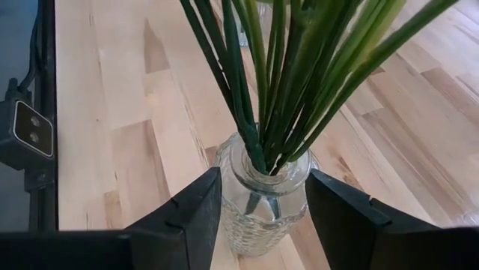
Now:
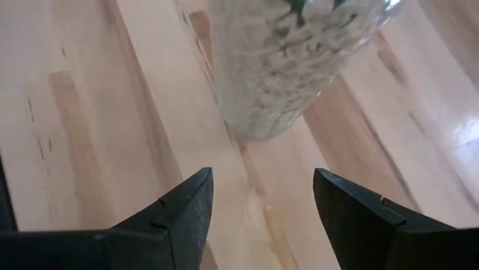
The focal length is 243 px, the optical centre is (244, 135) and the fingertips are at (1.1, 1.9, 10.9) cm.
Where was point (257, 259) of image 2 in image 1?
out of view
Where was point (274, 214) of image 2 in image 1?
out of view
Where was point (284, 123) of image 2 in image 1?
[271, 245]
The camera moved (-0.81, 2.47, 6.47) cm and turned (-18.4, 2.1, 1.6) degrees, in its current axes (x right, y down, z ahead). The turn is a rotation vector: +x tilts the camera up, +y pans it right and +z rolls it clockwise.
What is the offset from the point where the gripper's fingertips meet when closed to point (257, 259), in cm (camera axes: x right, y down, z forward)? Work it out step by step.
Match in image 1: out of view, so can't triangulate
Depth by eye ≈ 14.2 cm
Right of the camera = (x - centre x) × depth / focal length = (257 - 244) × 14.2 / 243 = 0.8 cm
Down from the camera = (y - centre y) × depth / focal length = (259 - 135) × 14.2 / 243 = 7.2 cm
From the fingertips = (right, down, depth) - fingertips = (0.8, 7.2, 14.2) - (1.1, 1.9, 10.9) = (-0.3, 5.3, 3.3) cm
Between the fingers? no
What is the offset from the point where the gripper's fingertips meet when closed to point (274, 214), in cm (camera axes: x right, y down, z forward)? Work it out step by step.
Match in image 1: out of view, so can't triangulate
Depth by eye ≈ 14.8 cm
Right of the camera = (x - centre x) × depth / focal length = (274 - 244) × 14.8 / 243 = 1.8 cm
Down from the camera = (y - centre y) × depth / focal length = (214 - 135) × 14.8 / 243 = 4.8 cm
From the fingertips = (right, down, depth) - fingertips = (1.8, 4.8, 14.8) - (1.1, 1.9, 10.9) = (0.7, 2.9, 3.9) cm
Between the fingers? no
